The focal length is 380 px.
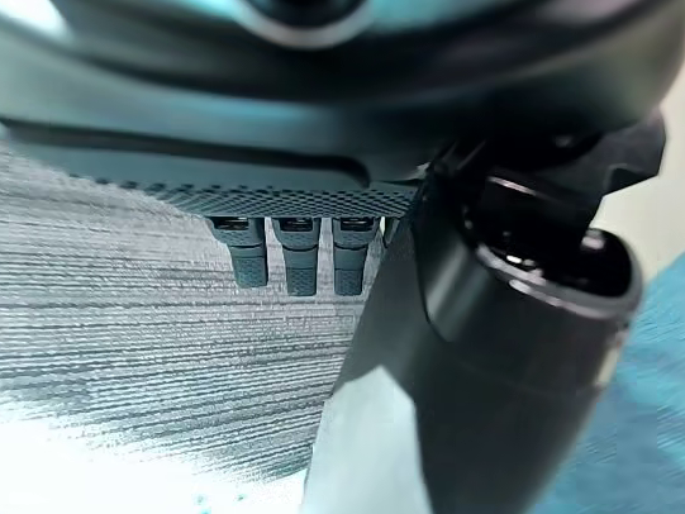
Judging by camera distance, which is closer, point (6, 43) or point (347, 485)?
point (6, 43)

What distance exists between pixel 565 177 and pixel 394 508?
0.225 ft

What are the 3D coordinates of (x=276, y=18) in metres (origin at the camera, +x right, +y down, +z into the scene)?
(-0.008, -0.029, 0.047)

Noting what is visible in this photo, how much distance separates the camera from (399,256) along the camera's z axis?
7.0 cm

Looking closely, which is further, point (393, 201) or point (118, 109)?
point (393, 201)

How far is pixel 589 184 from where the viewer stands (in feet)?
0.200

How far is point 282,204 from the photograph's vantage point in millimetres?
87

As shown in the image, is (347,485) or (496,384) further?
(347,485)

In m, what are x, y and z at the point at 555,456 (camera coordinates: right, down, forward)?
(0.036, 0.034, 0.065)

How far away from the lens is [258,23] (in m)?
0.048

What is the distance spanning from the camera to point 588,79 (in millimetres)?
50

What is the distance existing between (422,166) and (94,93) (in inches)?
1.98

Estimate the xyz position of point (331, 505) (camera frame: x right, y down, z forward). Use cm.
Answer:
(-0.3, 5.7, 8.9)

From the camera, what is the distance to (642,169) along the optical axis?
0.219 feet

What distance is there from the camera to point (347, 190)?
0.078 m

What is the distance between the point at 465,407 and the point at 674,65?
0.213 feet

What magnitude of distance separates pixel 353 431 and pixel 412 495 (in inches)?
0.63

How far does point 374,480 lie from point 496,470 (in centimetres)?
2.5

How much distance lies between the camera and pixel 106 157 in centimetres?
6.4

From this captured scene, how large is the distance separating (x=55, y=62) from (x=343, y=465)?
8.7cm

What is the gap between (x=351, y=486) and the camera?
8.2 cm
